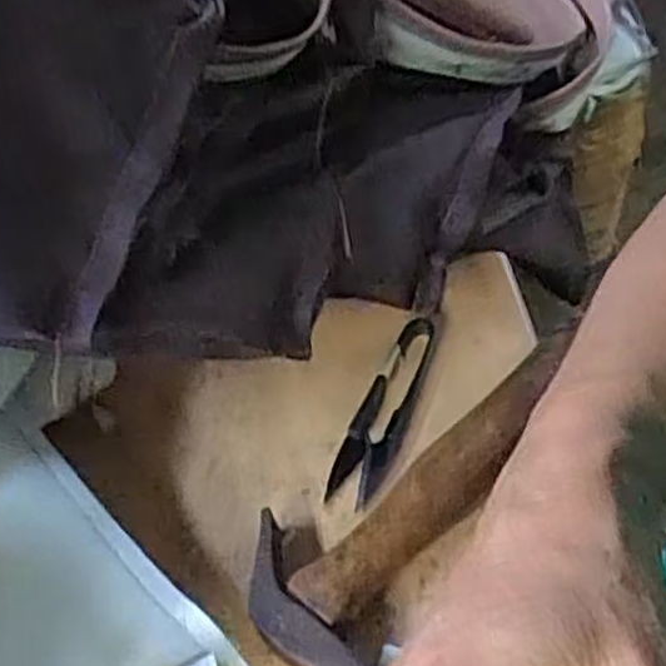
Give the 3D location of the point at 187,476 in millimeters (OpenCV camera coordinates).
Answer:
(-64, 63, 398)

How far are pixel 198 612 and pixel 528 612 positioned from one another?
7.48 inches

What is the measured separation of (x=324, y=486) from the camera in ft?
1.275

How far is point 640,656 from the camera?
0.153m

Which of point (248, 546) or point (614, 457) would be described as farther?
point (248, 546)

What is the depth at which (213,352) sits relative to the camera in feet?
1.153

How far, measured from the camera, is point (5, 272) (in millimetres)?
307

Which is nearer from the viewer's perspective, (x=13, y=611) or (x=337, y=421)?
(x=13, y=611)

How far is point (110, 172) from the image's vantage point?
0.324 m

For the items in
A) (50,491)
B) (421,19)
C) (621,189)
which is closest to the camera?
(50,491)

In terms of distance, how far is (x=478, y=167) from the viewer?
40.5 cm

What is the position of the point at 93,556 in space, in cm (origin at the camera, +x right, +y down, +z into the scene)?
(-8.8, 8.3, 33.3)

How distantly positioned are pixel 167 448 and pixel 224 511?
0.042m

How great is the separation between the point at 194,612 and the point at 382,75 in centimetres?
30.1

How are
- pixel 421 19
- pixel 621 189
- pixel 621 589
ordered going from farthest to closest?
pixel 621 189 > pixel 421 19 > pixel 621 589

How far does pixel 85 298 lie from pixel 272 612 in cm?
13.1

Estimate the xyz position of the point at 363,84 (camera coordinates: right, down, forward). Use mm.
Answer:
(16, -123, 466)

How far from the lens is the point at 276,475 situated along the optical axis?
0.390 meters

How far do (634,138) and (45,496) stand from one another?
1116 millimetres

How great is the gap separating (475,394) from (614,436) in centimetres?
21.4

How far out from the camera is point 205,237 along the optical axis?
342mm

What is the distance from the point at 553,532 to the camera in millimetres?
178

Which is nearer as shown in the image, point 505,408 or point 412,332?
point 505,408
